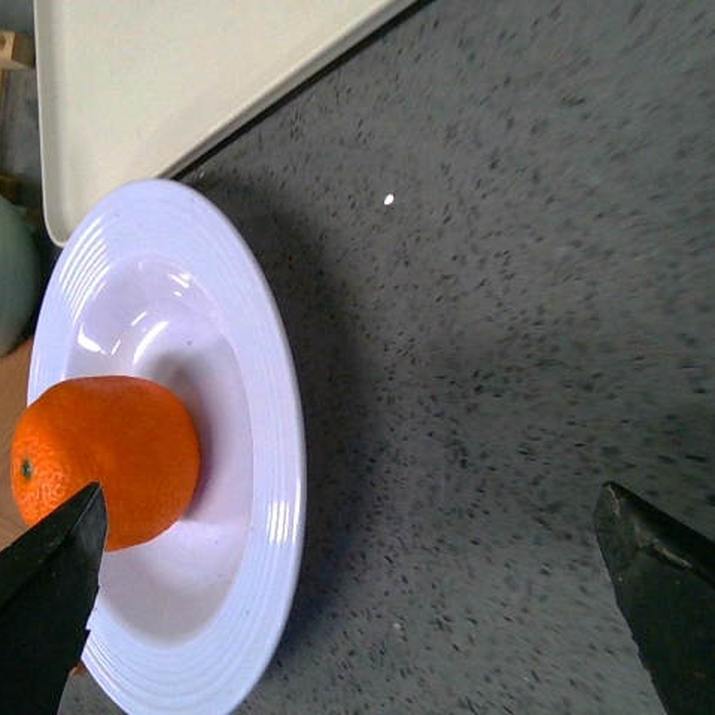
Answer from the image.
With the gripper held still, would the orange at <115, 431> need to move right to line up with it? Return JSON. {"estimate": true}
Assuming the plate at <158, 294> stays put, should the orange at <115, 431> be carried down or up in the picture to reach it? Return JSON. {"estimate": "up"}
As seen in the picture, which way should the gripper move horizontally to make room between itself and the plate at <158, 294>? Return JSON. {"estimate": "right"}
